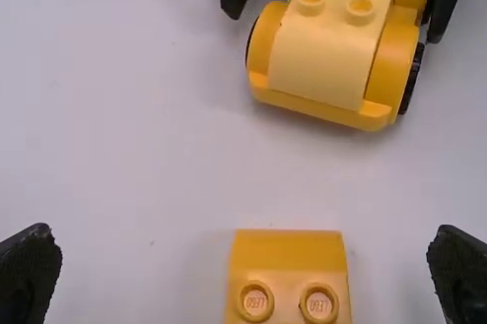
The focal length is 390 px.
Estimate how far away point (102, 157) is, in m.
0.16
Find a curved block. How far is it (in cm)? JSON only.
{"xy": [290, 286], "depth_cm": 9.8}
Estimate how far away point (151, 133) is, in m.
0.16
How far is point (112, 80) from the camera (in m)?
0.18
